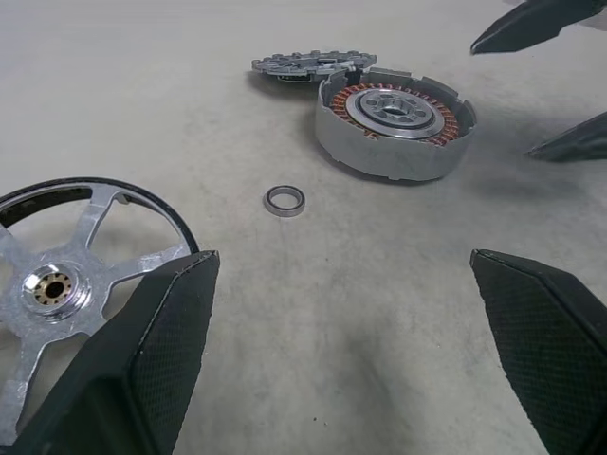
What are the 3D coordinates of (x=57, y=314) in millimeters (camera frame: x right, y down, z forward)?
(-58, 20, 87)

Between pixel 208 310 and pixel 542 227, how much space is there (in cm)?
14.8

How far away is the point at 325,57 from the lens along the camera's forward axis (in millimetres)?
257

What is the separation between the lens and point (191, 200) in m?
0.16

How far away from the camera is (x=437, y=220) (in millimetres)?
162

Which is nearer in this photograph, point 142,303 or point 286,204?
point 142,303

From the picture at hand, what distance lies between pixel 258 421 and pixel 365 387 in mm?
32

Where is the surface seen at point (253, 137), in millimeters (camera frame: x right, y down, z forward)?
(-26, -49, 195)

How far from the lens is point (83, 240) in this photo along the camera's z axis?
0.10 metres

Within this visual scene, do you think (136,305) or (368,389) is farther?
(368,389)

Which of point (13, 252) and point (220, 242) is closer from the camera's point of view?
point (13, 252)

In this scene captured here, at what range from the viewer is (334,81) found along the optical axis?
0.683ft

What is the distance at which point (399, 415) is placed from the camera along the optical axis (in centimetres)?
10.3

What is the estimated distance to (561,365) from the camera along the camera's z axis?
0.06 metres

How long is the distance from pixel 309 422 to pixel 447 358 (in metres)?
0.05

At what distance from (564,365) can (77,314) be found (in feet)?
0.34

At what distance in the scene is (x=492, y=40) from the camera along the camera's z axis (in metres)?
0.19
